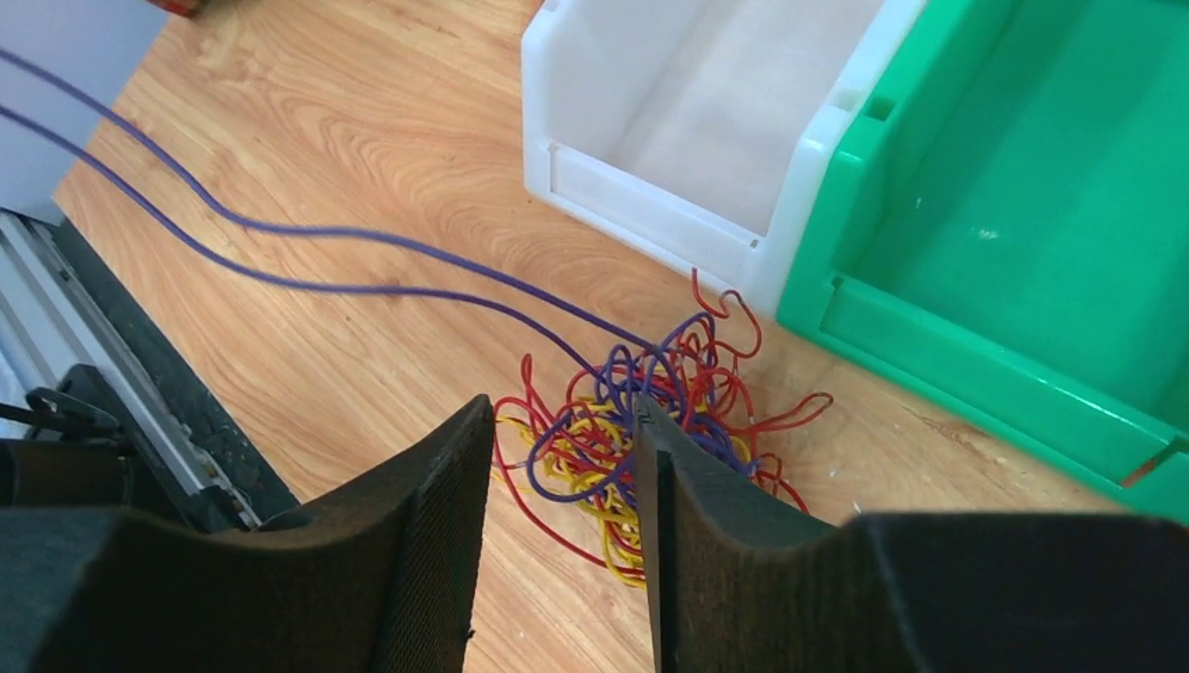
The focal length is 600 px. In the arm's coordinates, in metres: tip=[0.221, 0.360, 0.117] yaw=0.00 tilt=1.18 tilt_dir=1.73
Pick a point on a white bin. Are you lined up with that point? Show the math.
White bin: pixel (696, 97)
Spot straight below the gripper: (669, 450)
Offset right in the picture ~ 0.020 m
Offset up in the picture ~ 0.157 m
Picture right, in the arm's axes = (cos(yaw), sin(yaw)) = (cos(0.00), sin(0.00)) = (1.000, 0.000)
Picture up, in the arm's axes = (-sin(yaw), cos(yaw)) = (0.000, 1.000)
Move = offset right * picture right + offset up * picture up = 0.020 * (1.000, 0.000) + 0.157 * (0.000, 1.000) = (0.020, 0.157) m
New position = tip + move = (0.221, 0.360) + (0.020, 0.157) = (0.241, 0.517) m
Distance to move = sqrt(0.020**2 + 0.157**2) = 0.158 m
Lined up (within 0.02 m)? 0.158 >= 0.02, so no
